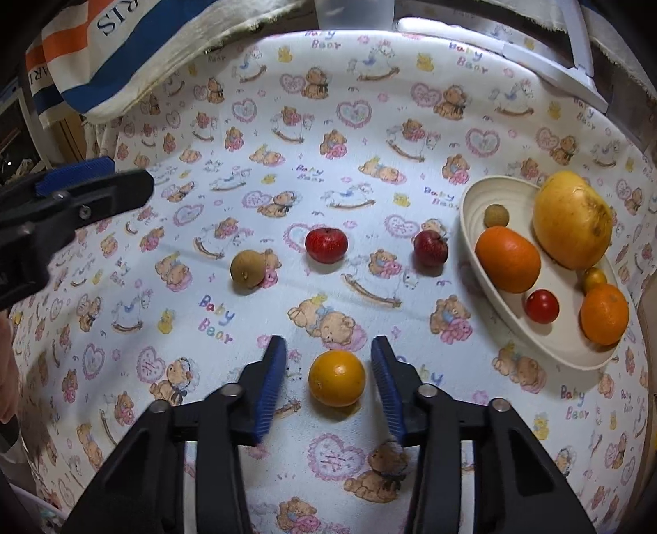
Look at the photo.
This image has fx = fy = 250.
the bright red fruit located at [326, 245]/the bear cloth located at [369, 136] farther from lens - The bear cloth.
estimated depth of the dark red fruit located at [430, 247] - 153 mm.
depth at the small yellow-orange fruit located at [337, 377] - 106 mm.
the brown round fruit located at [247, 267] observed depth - 152 mm.
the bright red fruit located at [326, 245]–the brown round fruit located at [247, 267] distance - 51 mm.
